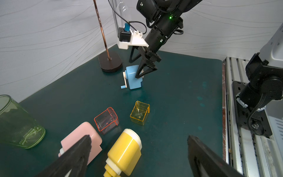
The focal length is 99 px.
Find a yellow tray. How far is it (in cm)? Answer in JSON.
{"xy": [140, 113], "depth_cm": 33.0}
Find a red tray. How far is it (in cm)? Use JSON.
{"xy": [106, 120], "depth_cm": 31.9}
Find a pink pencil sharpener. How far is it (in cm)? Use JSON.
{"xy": [84, 129], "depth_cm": 22.6}
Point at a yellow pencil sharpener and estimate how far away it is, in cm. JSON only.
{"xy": [124, 153], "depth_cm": 18.6}
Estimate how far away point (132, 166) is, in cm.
21.5
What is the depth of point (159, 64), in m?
0.527
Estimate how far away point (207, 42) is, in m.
0.542
